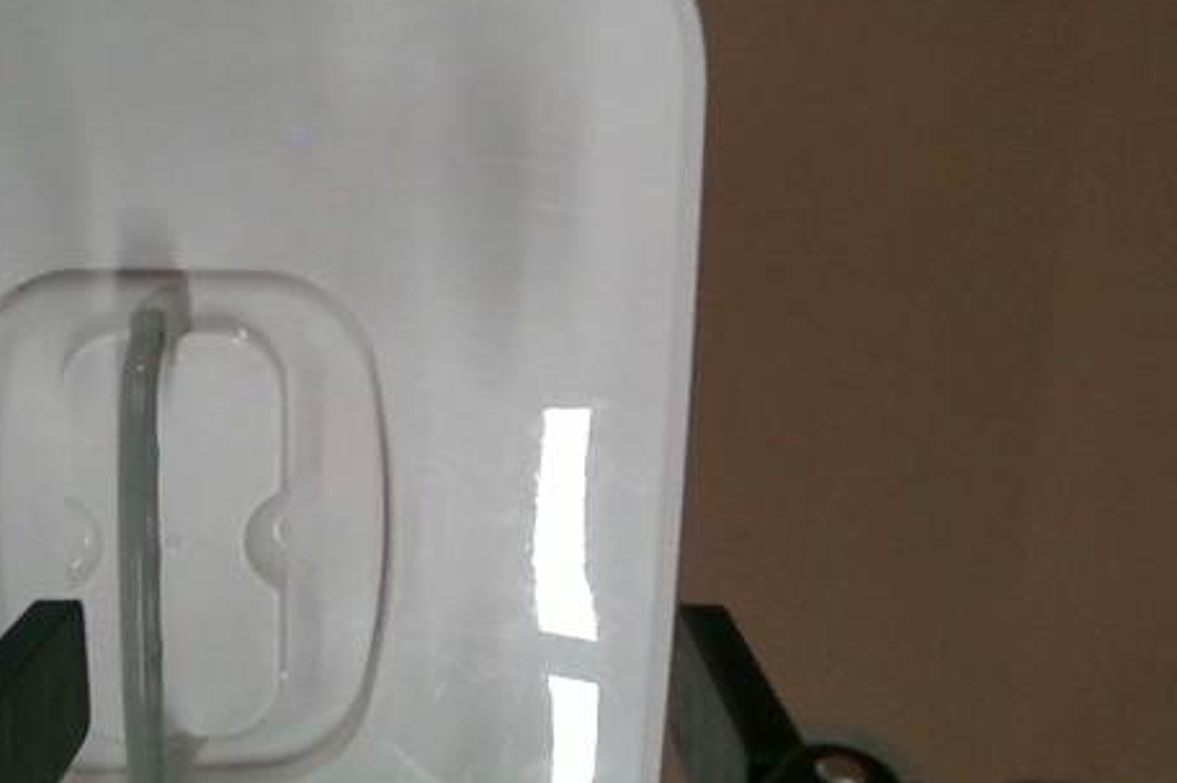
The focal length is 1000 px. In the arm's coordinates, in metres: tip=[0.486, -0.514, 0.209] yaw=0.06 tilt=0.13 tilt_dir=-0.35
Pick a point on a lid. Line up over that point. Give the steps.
Lid: at (209, 276)
Going straight down, the gripper lands at: (365, 513)
Gap right in the picture ≈ -0.032 m
Gap up in the picture ≈ 0.056 m
Picture right, in the arm's axes = (cos(yaw), sin(yaw)) = (cos(0.06), sin(0.06)) = (0.998, 0.060)
Picture up, in the arm's axes = (-sin(yaw), cos(yaw)) = (-0.060, 0.998)
Move = gap right × picture right + gap up × picture up = -0.032 × (0.998, 0.060) + 0.056 × (-0.060, 0.998) = (-0.035, 0.054) m
New position = tip + move = (0.486, -0.514) + (-0.035, 0.054) = (0.451, -0.460) m
Length of the move = √((-0.035)² + 0.054²) = 0.064 m
Lined up before moving (within 0.02 m)? 0.064 ≥ 0.02, so no
